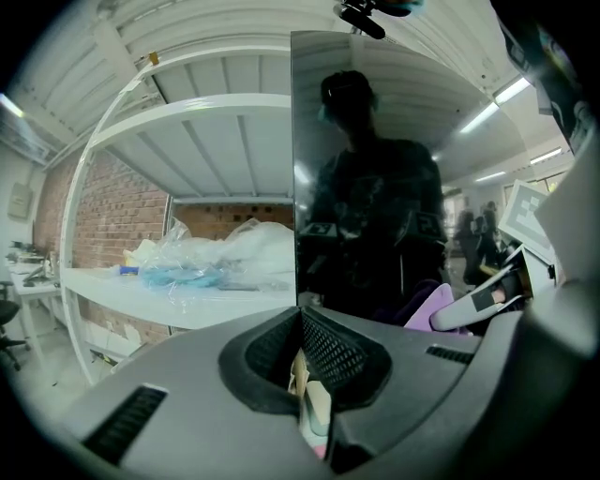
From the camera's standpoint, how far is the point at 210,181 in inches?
24.16

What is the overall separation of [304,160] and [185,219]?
0.998 metres

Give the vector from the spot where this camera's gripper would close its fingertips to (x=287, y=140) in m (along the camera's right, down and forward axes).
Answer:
(-0.043, -0.359, 0.291)

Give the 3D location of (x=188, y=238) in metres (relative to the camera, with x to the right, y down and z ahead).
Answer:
(-0.270, 0.007, 0.299)

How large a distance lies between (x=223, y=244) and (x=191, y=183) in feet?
1.496

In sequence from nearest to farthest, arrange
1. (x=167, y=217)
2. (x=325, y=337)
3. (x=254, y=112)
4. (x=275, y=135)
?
(x=325, y=337) < (x=254, y=112) < (x=275, y=135) < (x=167, y=217)

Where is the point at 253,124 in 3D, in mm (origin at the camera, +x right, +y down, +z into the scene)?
(-125, -311, 324)

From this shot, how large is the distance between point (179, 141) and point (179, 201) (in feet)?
1.898

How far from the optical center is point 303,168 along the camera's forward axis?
0.501 feet

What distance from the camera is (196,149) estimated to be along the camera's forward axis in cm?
37.8

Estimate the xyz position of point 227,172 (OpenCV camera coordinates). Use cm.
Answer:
(-31.6, -28.1, 56.2)

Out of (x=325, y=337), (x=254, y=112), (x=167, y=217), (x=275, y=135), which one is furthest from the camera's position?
(x=167, y=217)

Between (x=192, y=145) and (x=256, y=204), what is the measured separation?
0.551 m

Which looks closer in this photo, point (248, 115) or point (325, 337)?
point (325, 337)

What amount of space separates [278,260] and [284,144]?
1.296 feet

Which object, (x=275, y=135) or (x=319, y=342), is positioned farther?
(x=275, y=135)

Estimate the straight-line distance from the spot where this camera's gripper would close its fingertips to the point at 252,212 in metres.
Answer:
0.858

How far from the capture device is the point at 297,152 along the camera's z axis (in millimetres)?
153

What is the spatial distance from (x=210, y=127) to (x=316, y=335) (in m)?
0.510

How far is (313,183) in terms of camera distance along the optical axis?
0.152m

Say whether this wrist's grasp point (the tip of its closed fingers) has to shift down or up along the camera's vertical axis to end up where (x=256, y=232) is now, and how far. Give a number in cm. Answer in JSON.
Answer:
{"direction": "up", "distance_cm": 6.4}

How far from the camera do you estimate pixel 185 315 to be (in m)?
0.159

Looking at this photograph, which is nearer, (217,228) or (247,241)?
(247,241)

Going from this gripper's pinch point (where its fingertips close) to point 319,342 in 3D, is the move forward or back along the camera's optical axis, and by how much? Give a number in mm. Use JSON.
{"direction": "back", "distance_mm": 31}

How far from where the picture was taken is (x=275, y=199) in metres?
0.855

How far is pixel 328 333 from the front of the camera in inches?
2.87

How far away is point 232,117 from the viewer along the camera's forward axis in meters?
0.285
